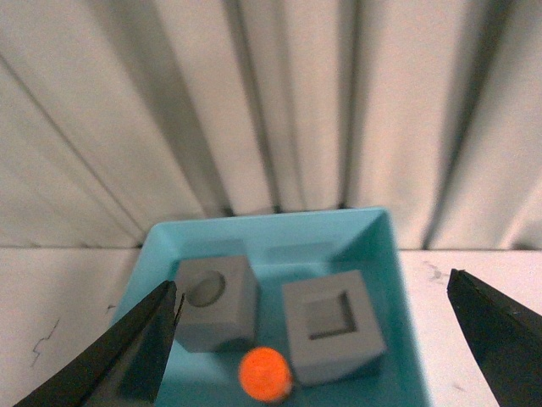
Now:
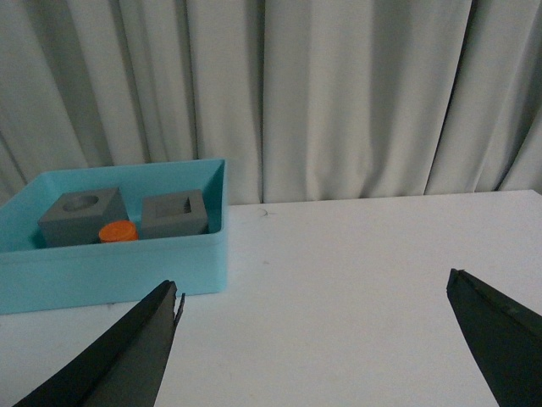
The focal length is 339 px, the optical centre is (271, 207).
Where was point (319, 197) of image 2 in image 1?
[513, 247]
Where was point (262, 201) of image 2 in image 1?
[424, 246]
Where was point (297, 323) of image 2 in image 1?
out of view
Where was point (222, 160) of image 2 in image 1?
[383, 210]
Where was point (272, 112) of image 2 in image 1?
[483, 154]
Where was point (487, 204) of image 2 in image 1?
out of view
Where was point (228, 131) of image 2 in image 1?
[398, 175]
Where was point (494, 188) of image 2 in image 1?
out of view
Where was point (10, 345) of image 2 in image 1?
out of view
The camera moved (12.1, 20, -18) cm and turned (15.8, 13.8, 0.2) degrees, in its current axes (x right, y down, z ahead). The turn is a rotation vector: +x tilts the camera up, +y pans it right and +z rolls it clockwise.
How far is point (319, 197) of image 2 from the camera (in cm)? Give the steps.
Same point in image 1: (513, 247)
Lens distortion: small
Corrected for the turn = (513, 247) rotated by (-15.8, -13.8, -0.2) degrees = (418, 335)
Shift in y = 335 - 197 = 138 px
Pixels from centre = 335 - 207 = 128 px
Depth = (focal length * move down - pixels from centre * move ahead) / shift = (339 * 20 - 128 * (-18)) / 138 = (6780 - (-2304)) / 138 = 9084 / 138 = 65.8 cm
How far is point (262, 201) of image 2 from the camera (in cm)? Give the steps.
Same point in image 1: (424, 246)
Lens distortion: small
Corrected for the turn = (424, 246) rotated by (-15.8, -13.8, -0.2) degrees = (341, 339)
Shift in y = 339 - 201 = 138 px
Pixels from centre = 339 - 207 = 132 px
Depth = (focal length * move down - pixels from centre * move ahead) / shift = (339 * 20 - 132 * (-18)) / 138 = (6780 - (-2376)) / 138 = 9156 / 138 = 66.3 cm
